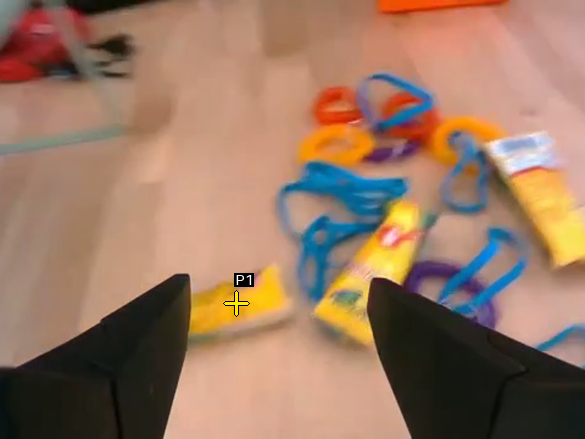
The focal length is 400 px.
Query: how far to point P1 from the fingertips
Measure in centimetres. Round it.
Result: about 12 cm
